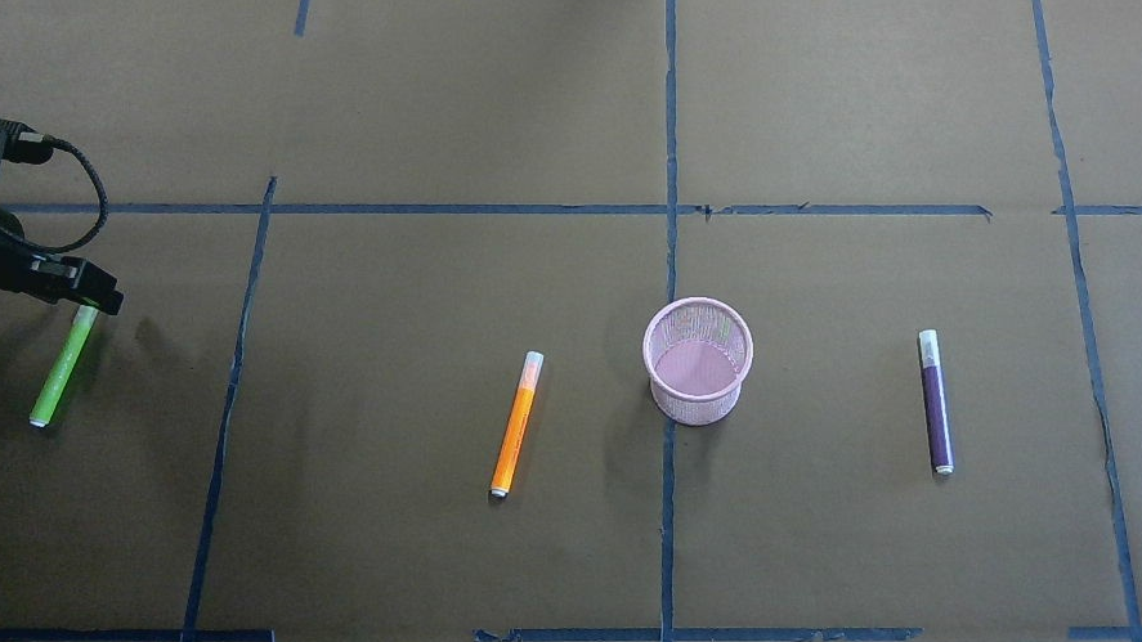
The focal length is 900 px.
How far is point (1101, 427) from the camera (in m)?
0.823
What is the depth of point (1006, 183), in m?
0.916
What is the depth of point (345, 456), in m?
0.811
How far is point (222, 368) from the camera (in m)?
0.832
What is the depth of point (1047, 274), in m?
0.878
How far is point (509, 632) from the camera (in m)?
0.760
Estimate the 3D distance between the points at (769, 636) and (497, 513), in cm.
25.7
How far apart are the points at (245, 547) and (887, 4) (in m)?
0.837
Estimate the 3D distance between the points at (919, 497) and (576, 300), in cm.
36.5
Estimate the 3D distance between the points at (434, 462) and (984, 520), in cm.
49.1
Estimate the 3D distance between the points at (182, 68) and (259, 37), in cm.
8.4
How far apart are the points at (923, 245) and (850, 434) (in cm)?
20.9
